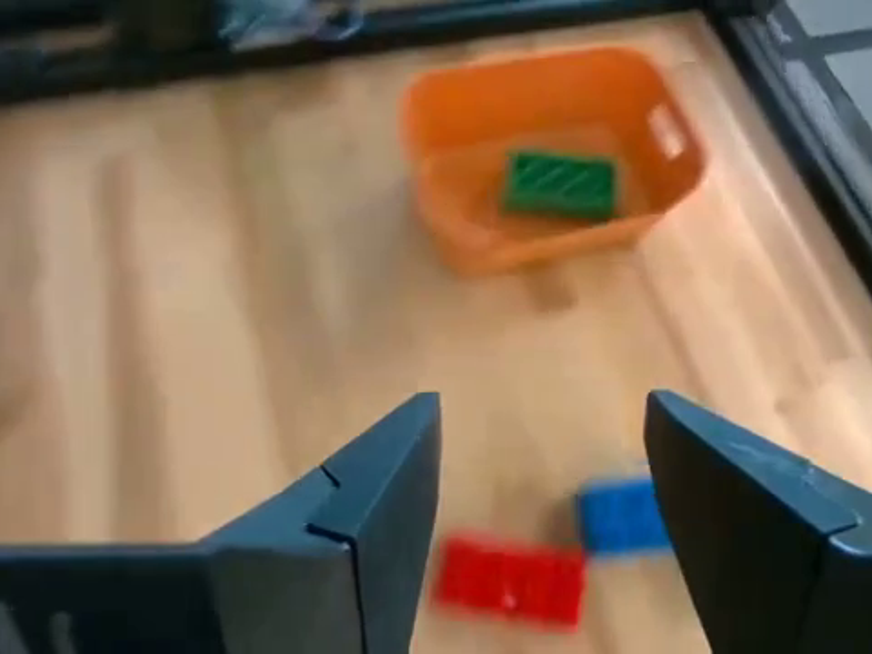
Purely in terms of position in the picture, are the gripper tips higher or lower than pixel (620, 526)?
higher
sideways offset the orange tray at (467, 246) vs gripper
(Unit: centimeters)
left 2.9 centimeters
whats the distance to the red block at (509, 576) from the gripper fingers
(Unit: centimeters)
~17.2 centimeters
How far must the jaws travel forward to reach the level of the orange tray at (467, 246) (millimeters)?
~205 millimeters
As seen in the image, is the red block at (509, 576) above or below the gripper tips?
below
